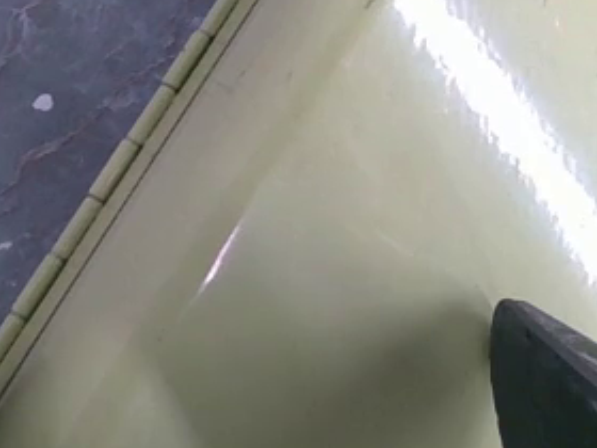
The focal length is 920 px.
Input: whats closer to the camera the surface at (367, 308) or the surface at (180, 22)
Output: The surface at (367, 308).
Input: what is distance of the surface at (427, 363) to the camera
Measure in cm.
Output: 14.9 centimetres.
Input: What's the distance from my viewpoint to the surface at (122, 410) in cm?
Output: 13.5 centimetres.
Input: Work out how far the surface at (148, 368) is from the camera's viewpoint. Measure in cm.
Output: 13.6 centimetres.
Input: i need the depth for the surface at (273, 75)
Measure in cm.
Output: 14.6 centimetres.
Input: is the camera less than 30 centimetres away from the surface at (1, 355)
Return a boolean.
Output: True
